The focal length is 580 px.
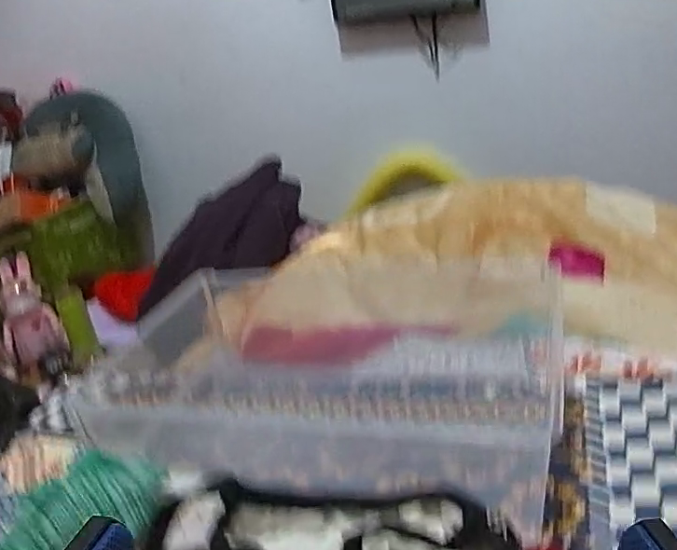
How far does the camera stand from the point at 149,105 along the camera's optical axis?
5.920 ft

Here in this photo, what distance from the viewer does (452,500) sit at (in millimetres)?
206

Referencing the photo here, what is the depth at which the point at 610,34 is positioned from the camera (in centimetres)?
135.7

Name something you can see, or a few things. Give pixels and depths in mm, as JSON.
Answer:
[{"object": "box", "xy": [335, 392], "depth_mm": 382}]

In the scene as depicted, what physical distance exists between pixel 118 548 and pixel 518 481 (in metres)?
0.172

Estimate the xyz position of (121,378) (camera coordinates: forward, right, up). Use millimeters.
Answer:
(327, -131, -59)

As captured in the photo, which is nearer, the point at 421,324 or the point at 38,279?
the point at 421,324

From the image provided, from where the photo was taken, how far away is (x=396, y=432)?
22.5 cm

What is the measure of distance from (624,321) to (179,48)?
1.582 metres

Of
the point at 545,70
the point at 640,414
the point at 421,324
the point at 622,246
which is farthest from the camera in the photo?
the point at 545,70

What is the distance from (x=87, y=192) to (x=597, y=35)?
1604 millimetres

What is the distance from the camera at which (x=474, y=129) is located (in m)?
1.577

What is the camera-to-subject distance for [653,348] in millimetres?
574

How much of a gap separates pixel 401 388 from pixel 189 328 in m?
0.154

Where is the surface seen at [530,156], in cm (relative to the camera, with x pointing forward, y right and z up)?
(155.8, 53.5, 35.0)

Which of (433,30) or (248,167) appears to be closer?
(433,30)

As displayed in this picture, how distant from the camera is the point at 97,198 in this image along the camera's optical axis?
175.6cm

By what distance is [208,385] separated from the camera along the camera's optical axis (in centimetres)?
41.0
